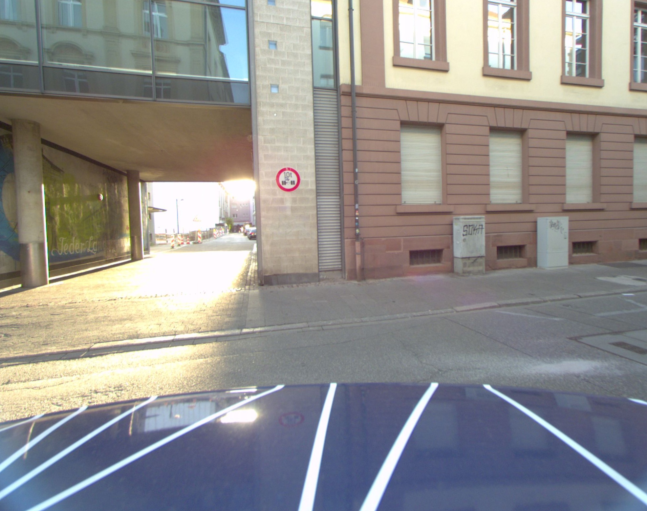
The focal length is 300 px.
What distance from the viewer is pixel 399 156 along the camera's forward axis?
7.29 m

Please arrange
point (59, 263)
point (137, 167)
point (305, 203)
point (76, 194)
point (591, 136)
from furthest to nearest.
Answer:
point (137, 167) > point (76, 194) > point (59, 263) > point (591, 136) > point (305, 203)

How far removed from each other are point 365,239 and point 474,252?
2909 millimetres

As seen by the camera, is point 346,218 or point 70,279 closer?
point 346,218

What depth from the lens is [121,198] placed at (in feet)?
47.2

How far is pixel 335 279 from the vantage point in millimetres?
7569

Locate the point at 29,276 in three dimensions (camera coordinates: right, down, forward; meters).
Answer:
(-7.36, 0.49, 7.82)

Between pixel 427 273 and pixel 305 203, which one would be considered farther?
pixel 427 273

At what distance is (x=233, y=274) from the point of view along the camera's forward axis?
10150 millimetres

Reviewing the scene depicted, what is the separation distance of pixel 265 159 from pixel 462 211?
17.3ft

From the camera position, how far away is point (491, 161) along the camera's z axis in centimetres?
813

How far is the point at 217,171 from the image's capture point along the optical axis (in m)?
14.4

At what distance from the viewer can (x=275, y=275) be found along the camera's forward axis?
704 centimetres

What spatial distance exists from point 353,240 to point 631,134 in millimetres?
9668

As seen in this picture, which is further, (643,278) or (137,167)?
(137,167)

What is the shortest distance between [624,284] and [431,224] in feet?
15.8

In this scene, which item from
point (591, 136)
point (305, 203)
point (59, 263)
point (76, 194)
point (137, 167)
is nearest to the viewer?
point (305, 203)

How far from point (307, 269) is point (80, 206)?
9.54 metres

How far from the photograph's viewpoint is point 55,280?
9.75 metres

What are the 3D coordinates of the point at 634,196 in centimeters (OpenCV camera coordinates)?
(999, -188, 911)

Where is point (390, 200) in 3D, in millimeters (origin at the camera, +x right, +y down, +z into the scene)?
(1702, -1392, 7375)

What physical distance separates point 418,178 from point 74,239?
38.3 feet

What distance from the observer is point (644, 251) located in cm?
952
